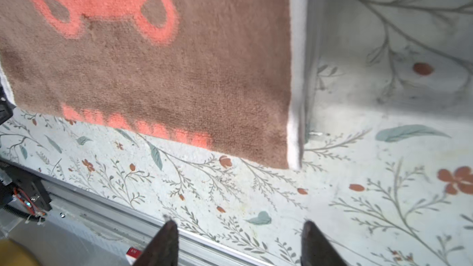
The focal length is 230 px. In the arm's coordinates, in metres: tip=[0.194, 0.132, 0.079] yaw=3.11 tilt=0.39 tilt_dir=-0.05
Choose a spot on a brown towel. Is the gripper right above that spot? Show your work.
Brown towel: at (137, 11)
Spot straight below the gripper: (269, 159)
Error right in the picture ≈ -0.071 m
Error up in the picture ≈ 0.075 m
Picture right, in the arm's axes = (cos(yaw), sin(yaw)) = (cos(3.11), sin(3.11)) = (-1.000, 0.032)
Picture up, in the arm's axes = (-sin(yaw), cos(yaw)) = (-0.032, -1.000)
Move = error right × picture right + error up × picture up = -0.071 × (-1.000, 0.032) + 0.075 × (-0.032, -1.000) = (0.069, -0.077) m
Target = tip + move = (0.194, 0.132) + (0.069, -0.077) = (0.263, 0.055) m
Length of the move = √(0.069² + (-0.077)²) = 0.103 m
Lined up (within 0.02 m)? 0.103 ≥ 0.02, so no
